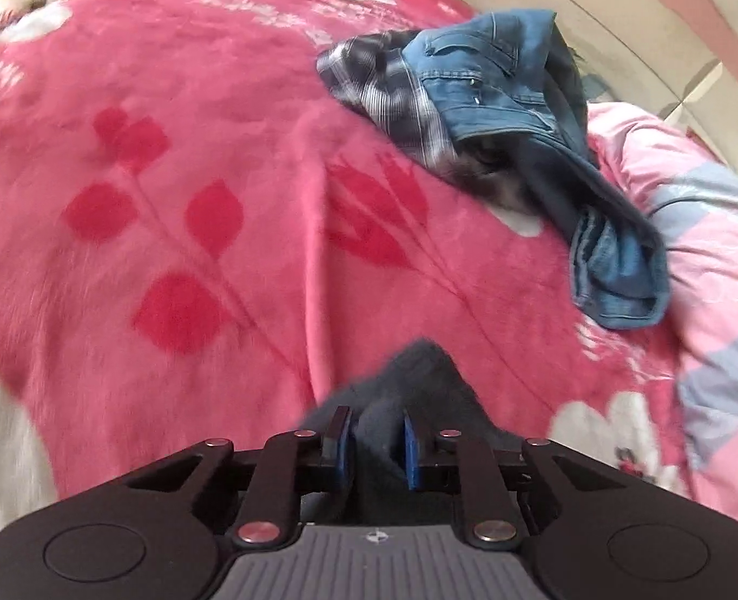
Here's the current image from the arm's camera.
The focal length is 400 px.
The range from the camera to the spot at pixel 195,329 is 187 mm.
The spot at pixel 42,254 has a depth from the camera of 166 mm.
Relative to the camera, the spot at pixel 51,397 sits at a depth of 138 mm.
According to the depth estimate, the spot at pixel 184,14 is 328 mm from the camera.
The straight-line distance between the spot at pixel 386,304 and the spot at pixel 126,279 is 150 mm.
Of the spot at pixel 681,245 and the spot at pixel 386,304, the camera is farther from the spot at pixel 681,245.
